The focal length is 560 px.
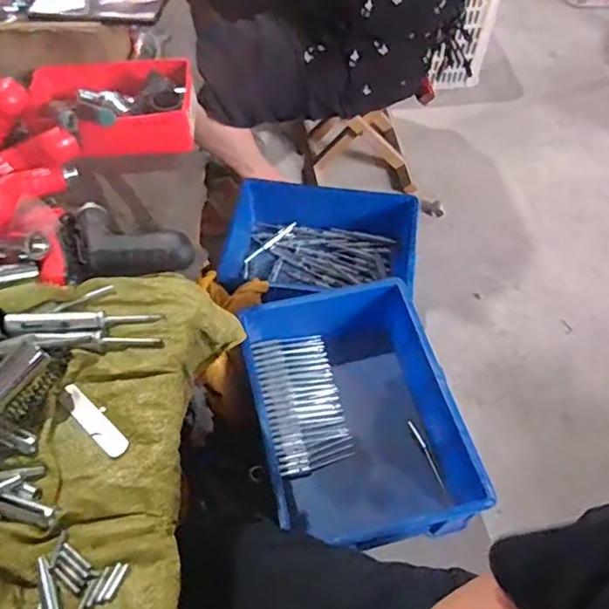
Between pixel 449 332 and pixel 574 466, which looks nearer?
pixel 574 466

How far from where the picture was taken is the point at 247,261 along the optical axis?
1306 mm

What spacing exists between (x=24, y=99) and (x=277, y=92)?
0.574 metres

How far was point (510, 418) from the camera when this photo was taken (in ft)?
3.637

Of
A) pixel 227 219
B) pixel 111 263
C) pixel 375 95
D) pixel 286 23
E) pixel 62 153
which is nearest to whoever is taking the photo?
pixel 111 263

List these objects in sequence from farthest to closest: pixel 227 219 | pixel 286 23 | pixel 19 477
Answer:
pixel 227 219
pixel 286 23
pixel 19 477

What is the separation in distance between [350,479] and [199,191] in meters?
0.520

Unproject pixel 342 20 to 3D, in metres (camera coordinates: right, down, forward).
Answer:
(0.069, -0.519, 1.021)

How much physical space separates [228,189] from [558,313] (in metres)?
0.798

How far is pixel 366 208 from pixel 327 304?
0.404 meters

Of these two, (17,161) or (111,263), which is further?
(17,161)

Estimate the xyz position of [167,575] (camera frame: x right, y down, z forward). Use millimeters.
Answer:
(-104, 206, 426)

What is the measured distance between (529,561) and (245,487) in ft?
2.101

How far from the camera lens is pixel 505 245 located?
4.451 ft

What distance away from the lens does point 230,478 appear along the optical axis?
91.3cm

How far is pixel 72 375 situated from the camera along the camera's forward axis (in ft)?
1.668

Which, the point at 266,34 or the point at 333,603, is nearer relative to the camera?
the point at 333,603

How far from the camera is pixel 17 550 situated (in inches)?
16.69

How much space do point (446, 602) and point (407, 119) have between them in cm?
140.2

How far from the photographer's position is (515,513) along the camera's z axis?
101.1 centimetres

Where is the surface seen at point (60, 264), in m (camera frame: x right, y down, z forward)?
(-0.240, -0.039, 0.550)

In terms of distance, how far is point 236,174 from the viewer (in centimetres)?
127.6

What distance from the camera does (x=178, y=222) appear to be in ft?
2.073
